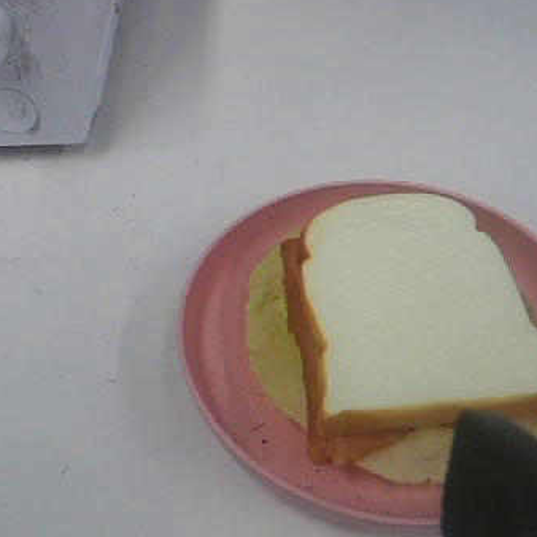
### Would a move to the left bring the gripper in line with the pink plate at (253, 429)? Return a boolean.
False

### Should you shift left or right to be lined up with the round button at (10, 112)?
left

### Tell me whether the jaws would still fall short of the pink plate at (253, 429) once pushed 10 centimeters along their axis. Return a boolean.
True

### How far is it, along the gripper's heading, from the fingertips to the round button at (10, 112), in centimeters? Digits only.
41.4

